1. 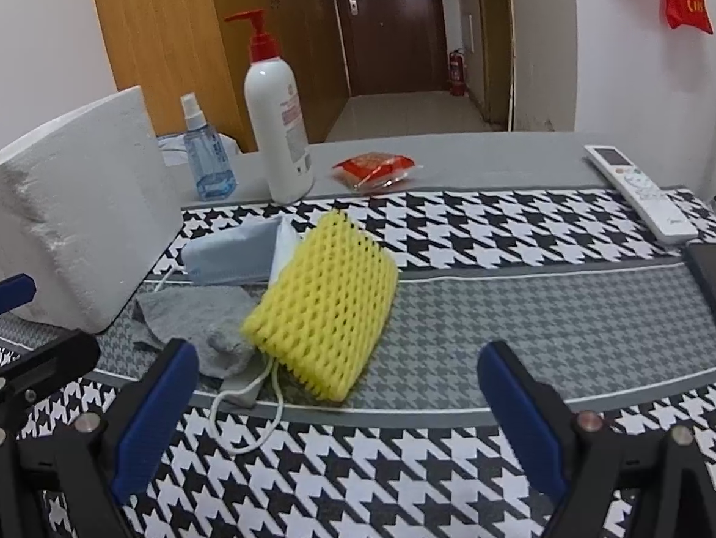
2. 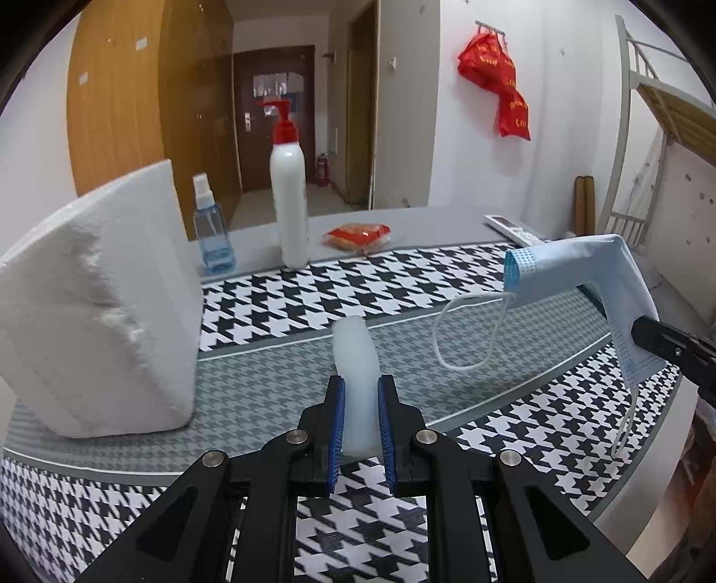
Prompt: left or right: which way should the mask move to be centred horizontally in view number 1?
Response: right

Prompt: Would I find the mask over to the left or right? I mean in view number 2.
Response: right

